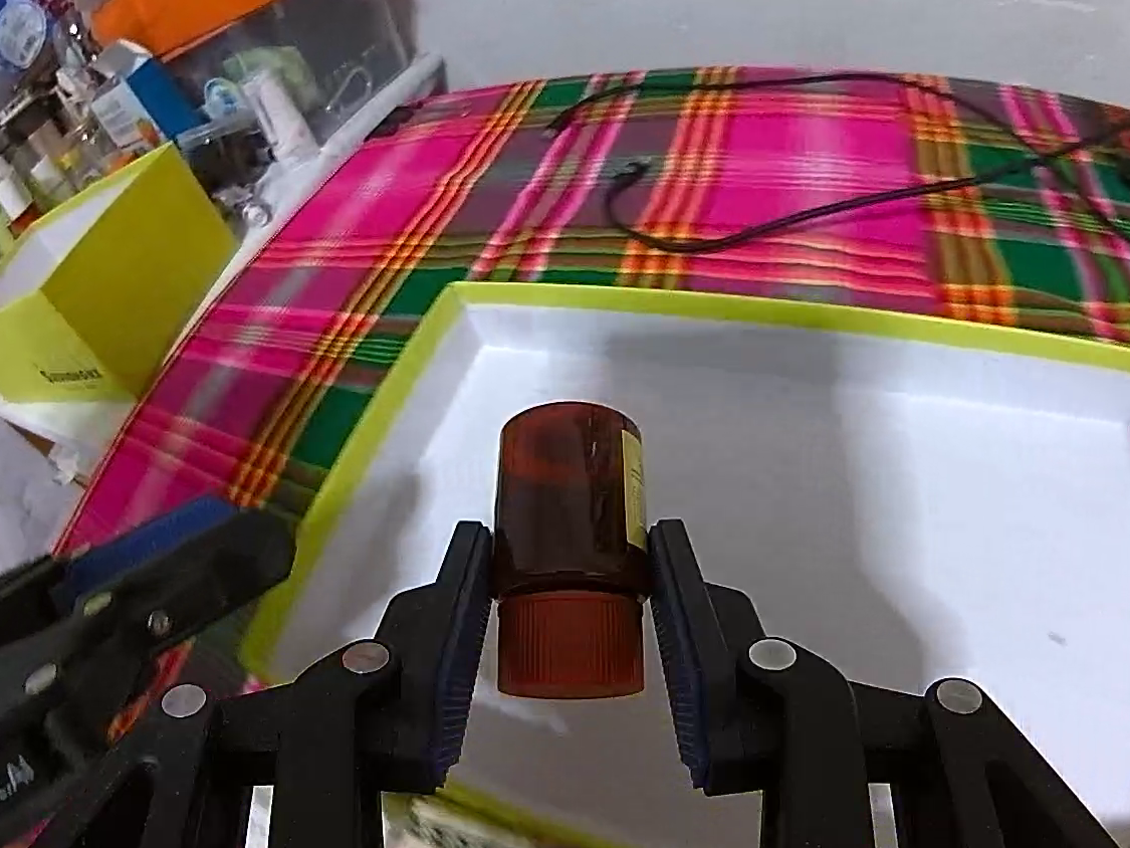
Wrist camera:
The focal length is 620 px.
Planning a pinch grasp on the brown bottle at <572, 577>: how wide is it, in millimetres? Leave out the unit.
28

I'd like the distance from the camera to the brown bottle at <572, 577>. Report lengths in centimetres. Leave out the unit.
10

